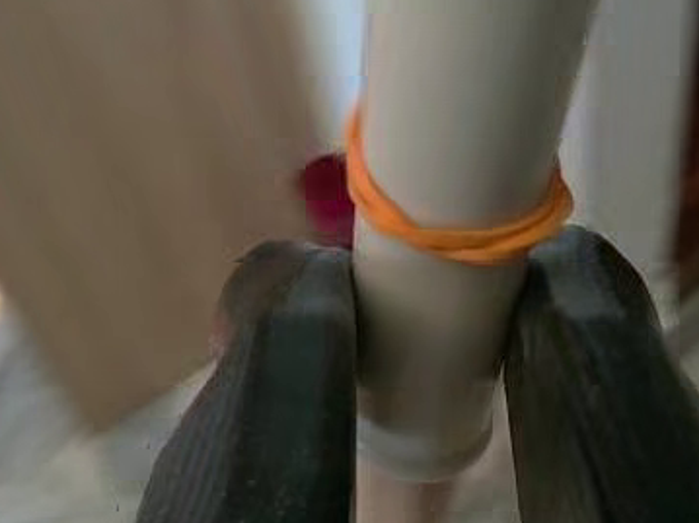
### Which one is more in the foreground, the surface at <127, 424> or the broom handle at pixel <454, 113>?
The broom handle at pixel <454, 113>.

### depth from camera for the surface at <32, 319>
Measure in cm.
Around 97.5 cm.

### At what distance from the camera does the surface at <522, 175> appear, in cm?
Around 7.3 cm.

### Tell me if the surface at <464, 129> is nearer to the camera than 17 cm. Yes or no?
Yes.

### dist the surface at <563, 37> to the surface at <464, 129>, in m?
Around 0.011 m.

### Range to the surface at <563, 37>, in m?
Around 0.065 m.

